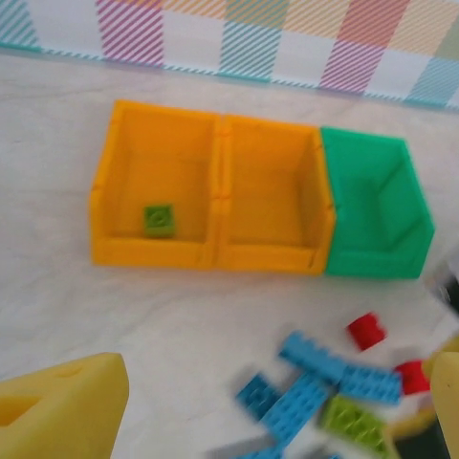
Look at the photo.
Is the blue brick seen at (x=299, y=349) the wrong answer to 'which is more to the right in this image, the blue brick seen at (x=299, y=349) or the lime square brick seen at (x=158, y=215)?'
no
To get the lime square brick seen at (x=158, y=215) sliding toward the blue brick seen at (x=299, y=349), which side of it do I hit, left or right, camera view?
left
